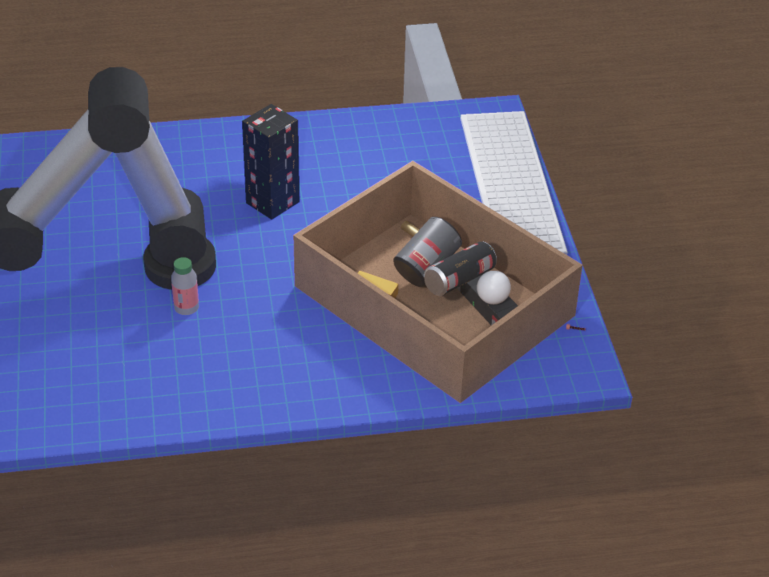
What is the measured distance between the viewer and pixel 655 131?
183.59 inches

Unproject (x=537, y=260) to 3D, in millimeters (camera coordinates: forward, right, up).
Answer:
(2704, 268, 50)

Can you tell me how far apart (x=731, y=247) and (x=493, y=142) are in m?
1.440

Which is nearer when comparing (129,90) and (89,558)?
(129,90)

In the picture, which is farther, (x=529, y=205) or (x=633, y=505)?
(x=633, y=505)

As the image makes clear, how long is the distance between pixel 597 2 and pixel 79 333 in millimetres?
2993

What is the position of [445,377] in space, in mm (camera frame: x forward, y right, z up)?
(2554, 101, -147)

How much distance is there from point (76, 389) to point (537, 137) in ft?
7.747

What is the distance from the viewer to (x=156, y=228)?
2671mm

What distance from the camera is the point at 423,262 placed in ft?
8.834

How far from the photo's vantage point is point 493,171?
9.802ft

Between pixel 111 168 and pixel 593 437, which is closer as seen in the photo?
pixel 111 168

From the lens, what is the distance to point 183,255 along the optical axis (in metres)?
2.703

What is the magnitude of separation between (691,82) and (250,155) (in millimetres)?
2389

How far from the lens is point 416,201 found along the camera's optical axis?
2878mm

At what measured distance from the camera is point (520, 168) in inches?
117.99

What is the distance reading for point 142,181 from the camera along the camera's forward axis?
2.603 m
